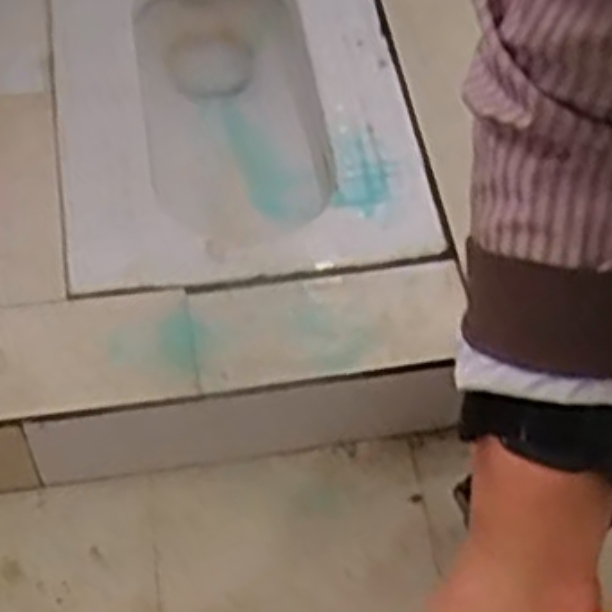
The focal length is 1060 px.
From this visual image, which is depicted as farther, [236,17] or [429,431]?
[236,17]

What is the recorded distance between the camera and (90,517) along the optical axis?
1.187 m

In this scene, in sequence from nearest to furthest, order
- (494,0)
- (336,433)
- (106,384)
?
(494,0) → (106,384) → (336,433)

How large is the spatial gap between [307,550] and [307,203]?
45.9cm

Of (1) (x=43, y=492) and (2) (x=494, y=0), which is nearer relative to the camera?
(2) (x=494, y=0)

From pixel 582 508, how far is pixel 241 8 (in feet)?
3.831

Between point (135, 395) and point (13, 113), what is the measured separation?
42.4cm

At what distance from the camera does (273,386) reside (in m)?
1.109

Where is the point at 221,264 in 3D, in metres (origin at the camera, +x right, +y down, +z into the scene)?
(-0.094, -0.046, 1.183)

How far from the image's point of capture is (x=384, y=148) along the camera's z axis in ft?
4.227

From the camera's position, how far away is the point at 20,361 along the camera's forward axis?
1.075m

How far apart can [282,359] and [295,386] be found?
0.032m

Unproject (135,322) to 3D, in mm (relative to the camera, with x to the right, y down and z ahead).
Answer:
(-183, 17, 1139)

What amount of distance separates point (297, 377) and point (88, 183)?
0.392m

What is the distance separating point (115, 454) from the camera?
1146mm

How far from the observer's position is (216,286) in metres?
1.164

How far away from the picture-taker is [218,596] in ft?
3.762

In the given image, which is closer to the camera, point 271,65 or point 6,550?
point 6,550

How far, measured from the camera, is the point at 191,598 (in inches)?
45.02

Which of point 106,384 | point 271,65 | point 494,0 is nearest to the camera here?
point 494,0

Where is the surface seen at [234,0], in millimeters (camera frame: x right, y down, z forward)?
(-102, -435, 1490)

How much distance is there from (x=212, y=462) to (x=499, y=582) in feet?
2.604

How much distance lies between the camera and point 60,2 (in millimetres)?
1395
